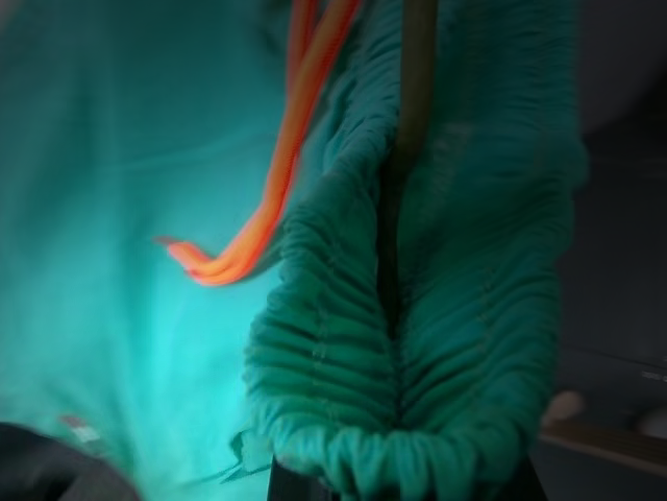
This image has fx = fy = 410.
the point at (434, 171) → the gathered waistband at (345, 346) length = 43 mm.
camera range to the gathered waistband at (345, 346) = 72 mm.
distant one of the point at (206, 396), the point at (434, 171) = The point at (206, 396).
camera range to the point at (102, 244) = 167 mm.
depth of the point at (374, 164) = 83 mm.
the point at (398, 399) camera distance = 74 mm.
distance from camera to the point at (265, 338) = 69 mm.
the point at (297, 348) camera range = 69 mm.
